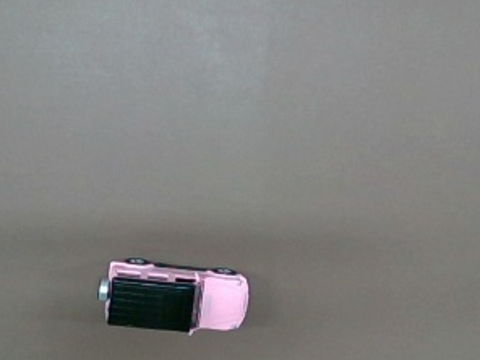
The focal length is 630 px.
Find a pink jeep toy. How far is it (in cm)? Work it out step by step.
Pixel: (153, 295)
Edge pixels: (99, 288), (246, 304)
Apparent span = sqrt((246 - 99)^2 + (304 - 288)^2) = 148 px
True span: about 12.8 cm
Depth = focal length * true span / apparent span = 630 * 12.8 / 148 = 54.5 cm
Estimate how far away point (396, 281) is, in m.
0.604
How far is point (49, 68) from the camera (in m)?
0.563
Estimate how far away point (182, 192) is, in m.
0.582
